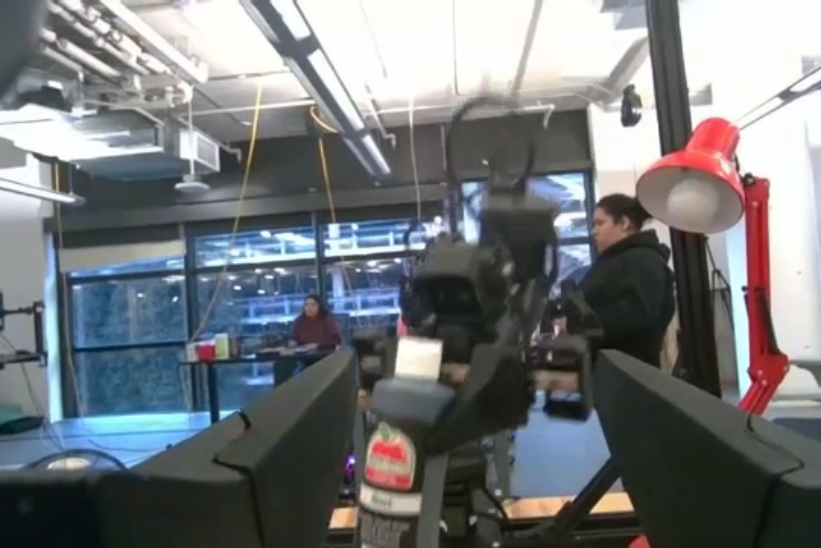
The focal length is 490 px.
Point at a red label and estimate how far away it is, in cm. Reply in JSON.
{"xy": [391, 458], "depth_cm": 27.4}
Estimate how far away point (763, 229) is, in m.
0.626
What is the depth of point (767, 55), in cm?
340.0
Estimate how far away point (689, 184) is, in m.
0.578
